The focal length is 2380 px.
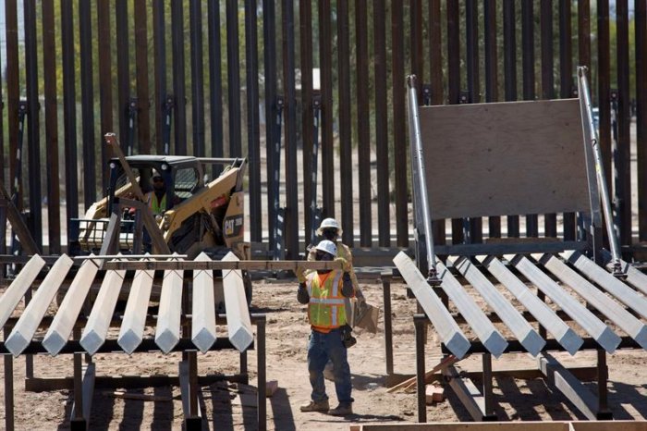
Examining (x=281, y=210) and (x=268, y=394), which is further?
(x=281, y=210)

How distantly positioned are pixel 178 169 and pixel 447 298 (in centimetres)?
900

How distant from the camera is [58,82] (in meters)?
66.2

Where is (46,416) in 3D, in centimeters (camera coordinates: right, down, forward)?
(-235, 171, 2016)

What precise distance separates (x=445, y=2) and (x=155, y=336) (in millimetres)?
26434

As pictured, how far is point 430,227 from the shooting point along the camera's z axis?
1958cm

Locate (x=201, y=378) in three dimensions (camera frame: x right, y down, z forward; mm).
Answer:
(-1142, 1521, 22141)

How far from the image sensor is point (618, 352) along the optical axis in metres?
25.4

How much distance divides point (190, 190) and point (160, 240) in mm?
3584

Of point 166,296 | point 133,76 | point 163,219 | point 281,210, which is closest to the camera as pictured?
point 166,296

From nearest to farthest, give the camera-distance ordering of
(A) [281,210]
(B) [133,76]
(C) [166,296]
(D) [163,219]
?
(C) [166,296]
(D) [163,219]
(A) [281,210]
(B) [133,76]

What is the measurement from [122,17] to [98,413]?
56.3 ft

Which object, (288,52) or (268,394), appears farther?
(288,52)

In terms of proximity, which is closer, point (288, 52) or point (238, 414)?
point (238, 414)

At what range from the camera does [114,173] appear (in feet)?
92.8

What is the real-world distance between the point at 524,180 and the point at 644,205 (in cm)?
1600

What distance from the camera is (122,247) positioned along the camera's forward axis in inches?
1078

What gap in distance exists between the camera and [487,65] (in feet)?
121

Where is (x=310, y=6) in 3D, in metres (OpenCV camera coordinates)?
(-0.21, -3.23, 36.69)

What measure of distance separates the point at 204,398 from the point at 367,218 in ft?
52.7

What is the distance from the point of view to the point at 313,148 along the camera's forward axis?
3687cm

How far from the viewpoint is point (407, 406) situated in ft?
67.7

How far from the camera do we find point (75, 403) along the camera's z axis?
56.8 feet
